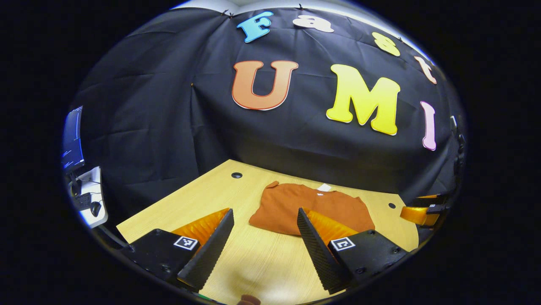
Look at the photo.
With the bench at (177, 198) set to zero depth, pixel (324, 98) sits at 6.4cm.
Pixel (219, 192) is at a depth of 48.3cm.
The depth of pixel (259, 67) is 51.5cm.
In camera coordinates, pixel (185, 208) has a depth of 36.2cm.
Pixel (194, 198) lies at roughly 42.5cm from the camera.
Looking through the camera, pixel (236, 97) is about 58.3cm away.
